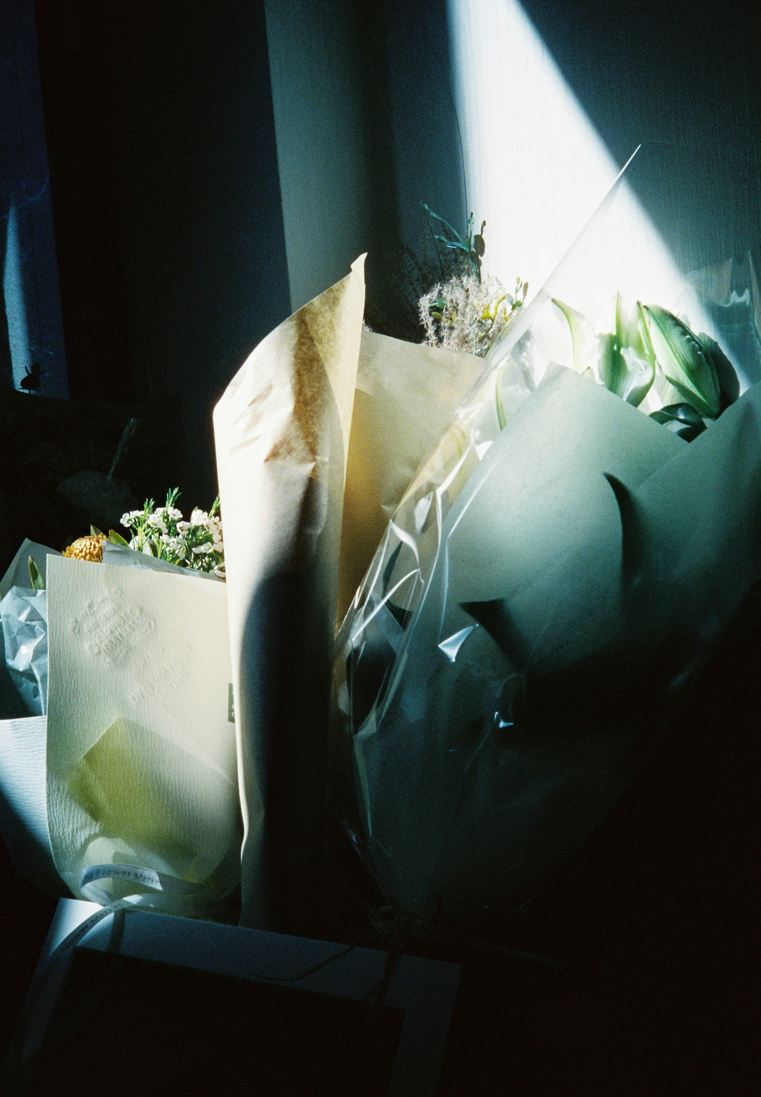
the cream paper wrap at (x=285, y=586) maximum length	48.0 cm
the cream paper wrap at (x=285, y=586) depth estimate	68.4 cm
